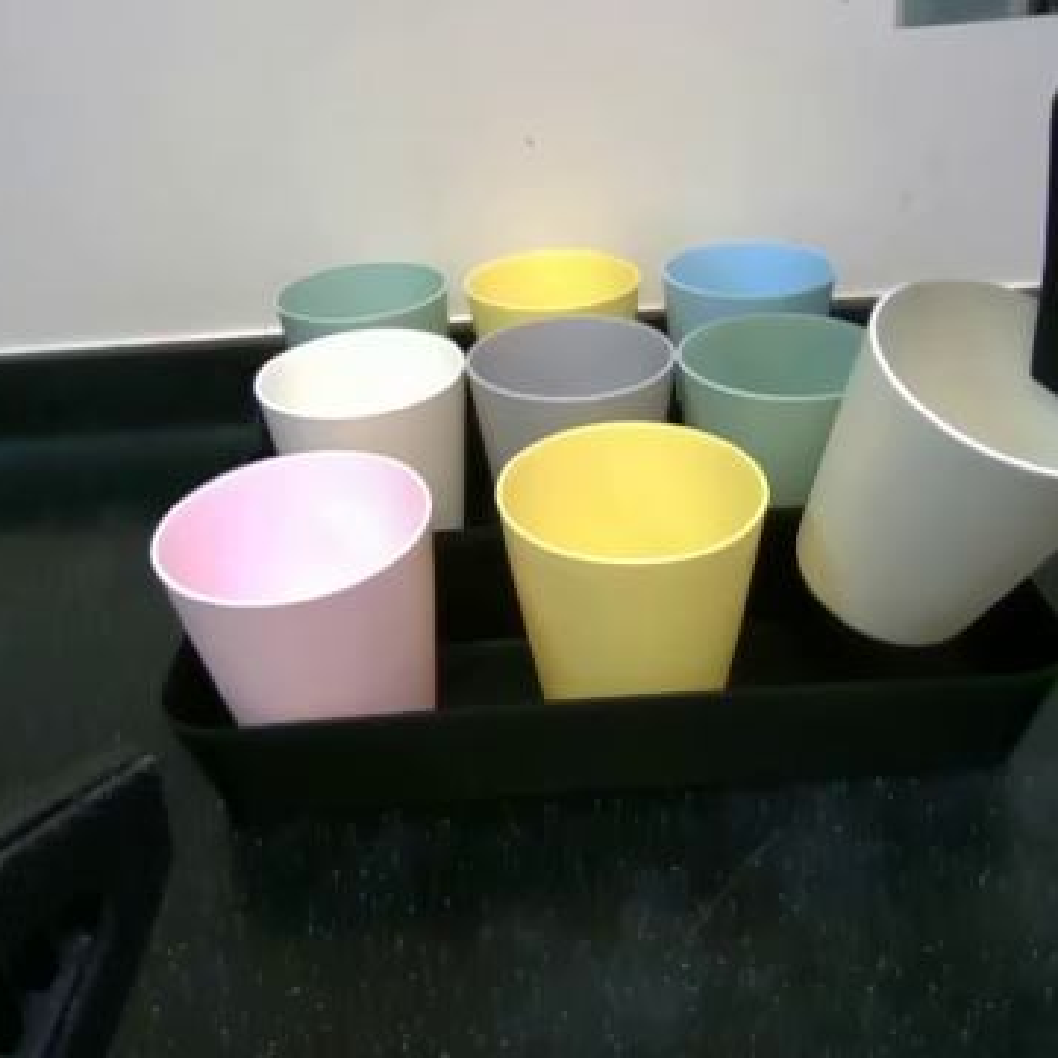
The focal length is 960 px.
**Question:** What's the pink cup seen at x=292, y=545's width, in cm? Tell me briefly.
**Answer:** That'd be about 6.5 cm.

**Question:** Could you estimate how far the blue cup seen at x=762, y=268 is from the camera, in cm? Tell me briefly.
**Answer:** The depth is 43.8 cm.

